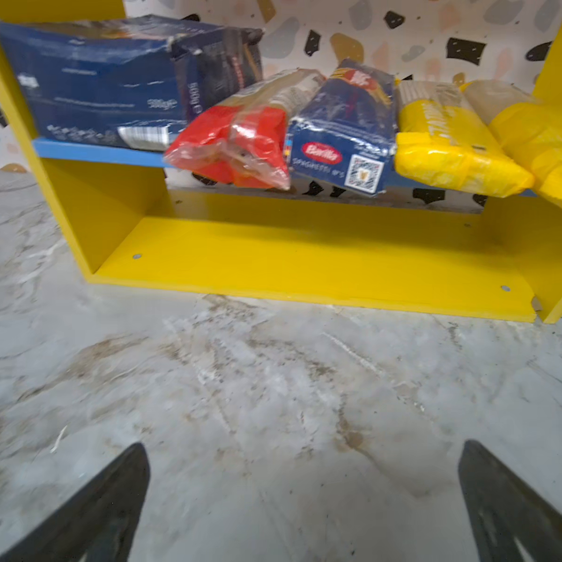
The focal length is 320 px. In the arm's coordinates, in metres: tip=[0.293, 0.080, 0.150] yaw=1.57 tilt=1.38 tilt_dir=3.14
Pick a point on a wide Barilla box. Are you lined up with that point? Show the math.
Wide Barilla box: pixel (341, 133)
Spot straight below the gripper: below the picture
Offset right in the picture ≈ 0.025 m
Offset up in the picture ≈ 0.163 m
Picture right, in the arm's axes = (cos(yaw), sin(yaw)) = (cos(1.57), sin(1.57)) = (0.001, 1.000)
Picture up, in the arm's axes = (-sin(yaw), cos(yaw)) = (-1.000, 0.001)
Move = offset right * picture right + offset up * picture up = 0.025 * (0.001, 1.000) + 0.163 * (-1.000, 0.001) = (-0.163, 0.025) m
Target = tip + move = (0.293, 0.080) + (-0.163, 0.025) = (0.130, 0.105) m
Length of the move = sqrt((-0.163)^2 + 0.025^2) = 0.165 m
Lined up (within 0.02 m)? 0.165 >= 0.02, so no
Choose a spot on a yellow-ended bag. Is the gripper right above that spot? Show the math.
Yellow-ended bag: pixel (450, 155)
Spot straight below the gripper: below the picture
Offset right in the picture ≈ 0.098 m
Offset up in the picture ≈ 0.164 m
Picture right, in the arm's axes = (cos(yaw), sin(yaw)) = (cos(1.57), sin(1.57)) = (0.001, 1.000)
Picture up, in the arm's axes = (-sin(yaw), cos(yaw)) = (-1.000, 0.001)
Move = offset right * picture right + offset up * picture up = 0.098 * (0.001, 1.000) + 0.164 * (-1.000, 0.001) = (-0.164, 0.098) m
Target = tip + move = (0.293, 0.080) + (-0.164, 0.098) = (0.129, 0.178) m
Length of the move = sqrt((-0.164)^2 + 0.098^2) = 0.191 m
Lined up (within 0.02 m)? 0.191 >= 0.02, so no
